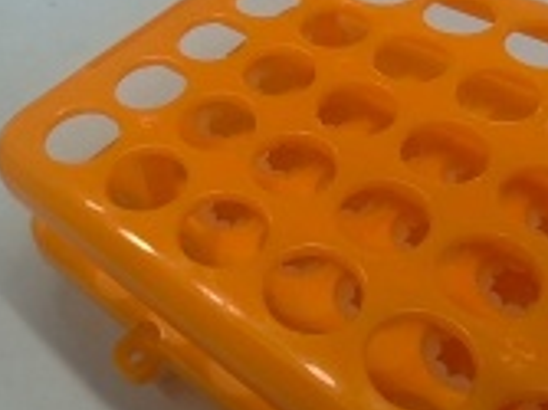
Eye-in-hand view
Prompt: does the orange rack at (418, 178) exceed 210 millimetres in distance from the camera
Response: Nope.

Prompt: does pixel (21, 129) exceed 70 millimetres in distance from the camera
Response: Yep.

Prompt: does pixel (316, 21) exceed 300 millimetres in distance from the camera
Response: Nope.

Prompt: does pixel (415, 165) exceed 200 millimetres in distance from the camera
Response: Nope.

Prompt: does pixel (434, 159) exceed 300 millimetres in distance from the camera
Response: Nope.

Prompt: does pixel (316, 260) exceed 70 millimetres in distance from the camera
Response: Yep.

